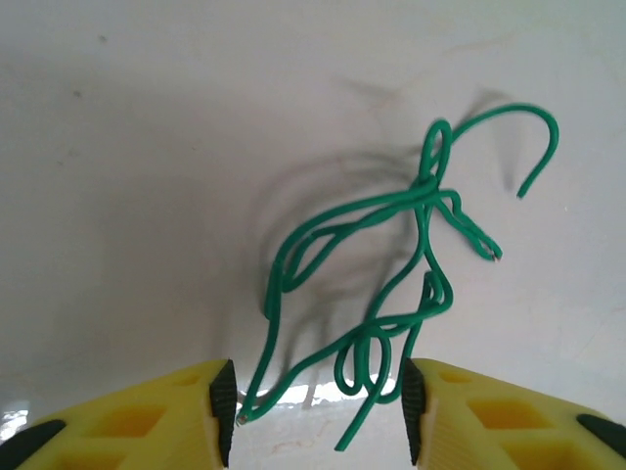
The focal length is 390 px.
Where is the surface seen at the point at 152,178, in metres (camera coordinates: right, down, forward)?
(-0.045, -0.016, 0.108)

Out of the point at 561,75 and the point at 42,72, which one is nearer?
the point at 42,72

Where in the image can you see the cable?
(428, 189)

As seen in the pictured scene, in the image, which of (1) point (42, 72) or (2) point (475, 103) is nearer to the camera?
(1) point (42, 72)

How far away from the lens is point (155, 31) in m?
0.11

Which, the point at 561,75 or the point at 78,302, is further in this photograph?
the point at 561,75

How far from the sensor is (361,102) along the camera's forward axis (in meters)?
0.13

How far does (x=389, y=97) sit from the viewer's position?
0.14 metres

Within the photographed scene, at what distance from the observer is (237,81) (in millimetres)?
115

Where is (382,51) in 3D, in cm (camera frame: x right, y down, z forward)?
(2.4, -6.4, 13.4)

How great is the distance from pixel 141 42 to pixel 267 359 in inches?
3.94

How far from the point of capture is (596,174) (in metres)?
0.18

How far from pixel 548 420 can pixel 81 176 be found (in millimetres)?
117

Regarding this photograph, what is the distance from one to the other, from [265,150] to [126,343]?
6.9 centimetres

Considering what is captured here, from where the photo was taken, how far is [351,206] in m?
0.13

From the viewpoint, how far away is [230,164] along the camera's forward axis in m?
0.12

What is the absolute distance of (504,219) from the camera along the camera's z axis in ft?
0.52

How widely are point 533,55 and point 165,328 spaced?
17.8 centimetres
